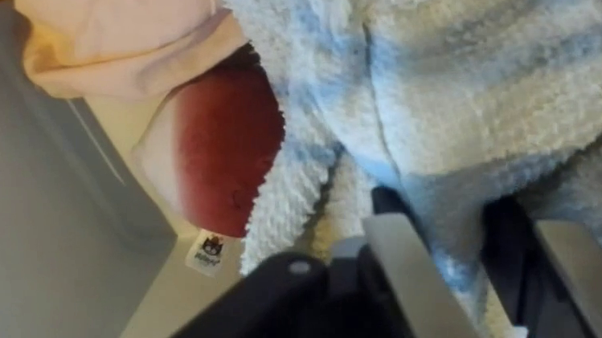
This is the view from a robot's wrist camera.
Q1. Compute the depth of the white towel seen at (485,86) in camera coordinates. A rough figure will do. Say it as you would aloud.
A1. one hundred twenty millimetres

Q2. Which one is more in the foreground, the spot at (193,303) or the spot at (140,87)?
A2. the spot at (140,87)

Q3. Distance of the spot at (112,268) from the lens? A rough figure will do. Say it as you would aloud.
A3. three hundred twenty-one millimetres

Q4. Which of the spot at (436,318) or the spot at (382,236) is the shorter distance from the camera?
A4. the spot at (436,318)

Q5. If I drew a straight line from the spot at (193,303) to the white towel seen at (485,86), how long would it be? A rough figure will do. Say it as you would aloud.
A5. two hundred forty-three millimetres

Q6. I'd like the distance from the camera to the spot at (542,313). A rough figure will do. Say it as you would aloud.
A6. one hundred twenty-three millimetres

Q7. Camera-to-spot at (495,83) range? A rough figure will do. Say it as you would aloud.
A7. one hundred twenty millimetres

